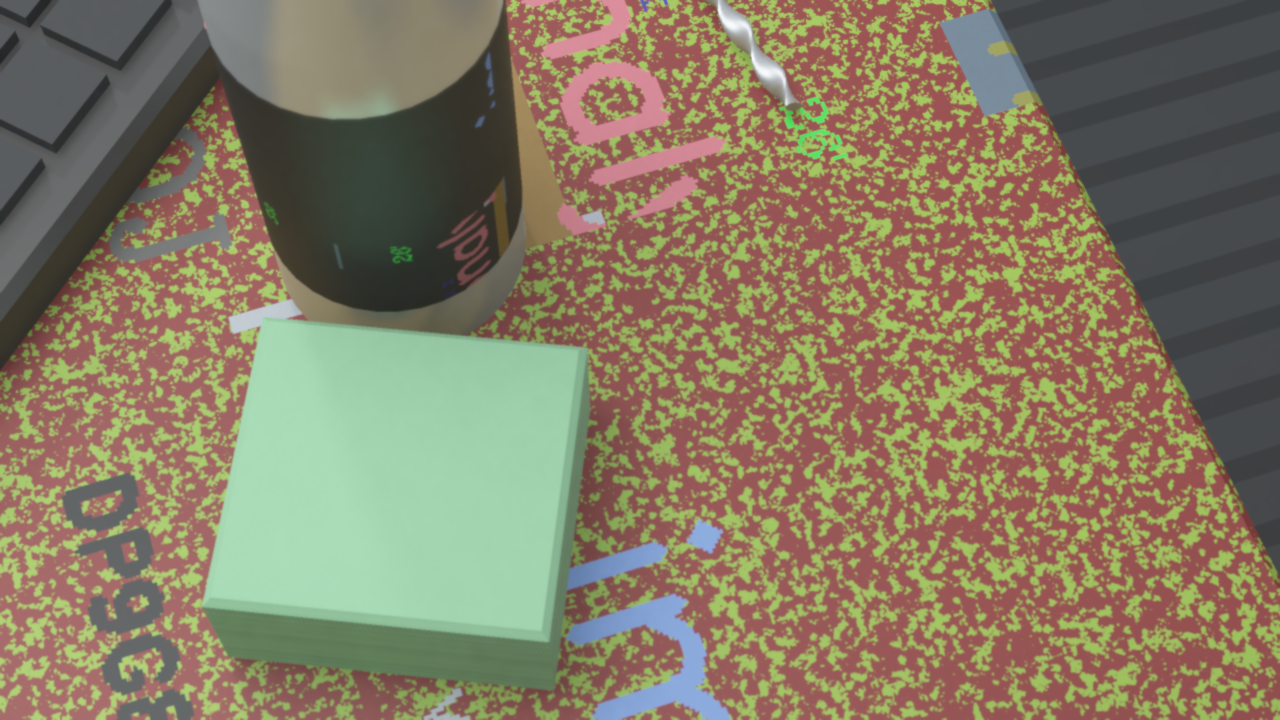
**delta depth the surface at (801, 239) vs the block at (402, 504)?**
0.050 meters.

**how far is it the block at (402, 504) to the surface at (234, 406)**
0.049 meters.

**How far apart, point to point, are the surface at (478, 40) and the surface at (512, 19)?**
0.095 meters.

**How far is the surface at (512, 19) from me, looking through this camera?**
0.388 meters.

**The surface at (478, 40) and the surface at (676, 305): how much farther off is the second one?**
0.067 meters.

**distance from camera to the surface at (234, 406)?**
0.352 meters.

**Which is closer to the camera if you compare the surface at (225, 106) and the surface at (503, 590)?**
The surface at (503, 590).

